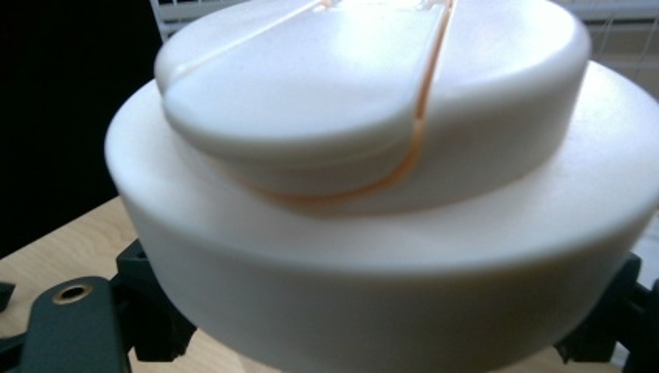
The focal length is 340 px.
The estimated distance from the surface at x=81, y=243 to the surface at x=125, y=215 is 50 millimeters.
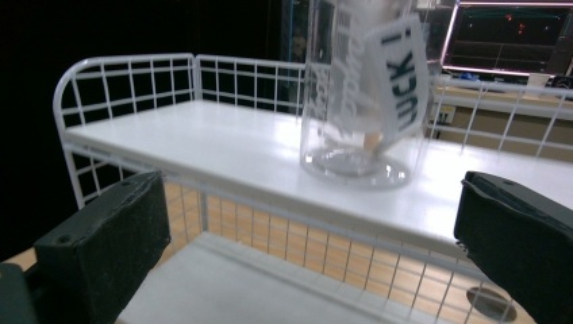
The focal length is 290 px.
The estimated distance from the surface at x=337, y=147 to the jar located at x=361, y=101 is 33 millimeters.
